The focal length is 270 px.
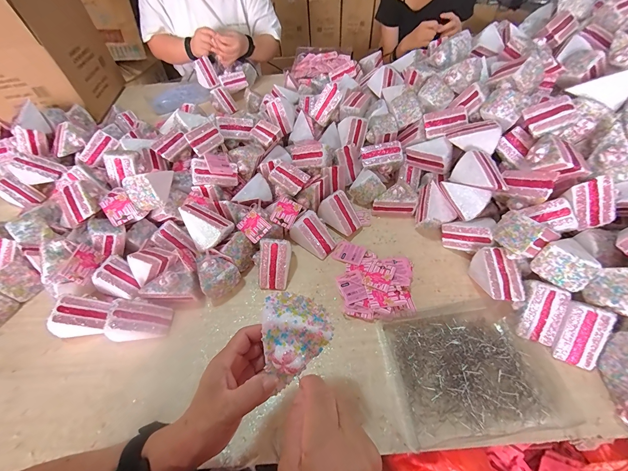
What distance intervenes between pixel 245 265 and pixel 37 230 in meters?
0.424

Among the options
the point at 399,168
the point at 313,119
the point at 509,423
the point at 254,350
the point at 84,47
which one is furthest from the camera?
the point at 84,47

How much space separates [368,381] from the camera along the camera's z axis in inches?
16.17

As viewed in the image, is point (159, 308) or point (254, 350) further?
point (159, 308)

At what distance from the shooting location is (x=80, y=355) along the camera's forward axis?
46.4 cm

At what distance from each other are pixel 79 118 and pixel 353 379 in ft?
3.393

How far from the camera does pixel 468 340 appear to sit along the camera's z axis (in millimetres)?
428

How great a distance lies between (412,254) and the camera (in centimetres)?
54.8

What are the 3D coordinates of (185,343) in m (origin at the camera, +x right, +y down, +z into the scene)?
(-0.221, 0.186, 0.467)

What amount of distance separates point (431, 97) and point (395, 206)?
271 mm

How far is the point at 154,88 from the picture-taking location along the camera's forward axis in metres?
1.034

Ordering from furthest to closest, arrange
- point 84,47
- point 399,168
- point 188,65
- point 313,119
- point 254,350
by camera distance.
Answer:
point 188,65
point 84,47
point 313,119
point 399,168
point 254,350

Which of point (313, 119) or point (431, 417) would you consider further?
point (313, 119)

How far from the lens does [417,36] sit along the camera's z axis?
3.597 ft

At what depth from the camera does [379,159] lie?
625 millimetres

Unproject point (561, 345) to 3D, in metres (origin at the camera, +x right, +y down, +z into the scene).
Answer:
(0.377, 0.167, 0.413)

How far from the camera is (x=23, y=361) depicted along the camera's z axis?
458mm

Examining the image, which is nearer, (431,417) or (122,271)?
(431,417)

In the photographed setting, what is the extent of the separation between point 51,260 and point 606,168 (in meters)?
0.924

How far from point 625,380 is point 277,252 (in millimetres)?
536

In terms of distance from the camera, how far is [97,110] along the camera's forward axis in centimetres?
95.7

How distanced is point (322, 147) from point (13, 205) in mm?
797

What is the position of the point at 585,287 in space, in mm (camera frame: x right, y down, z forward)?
(415, 79, 413)
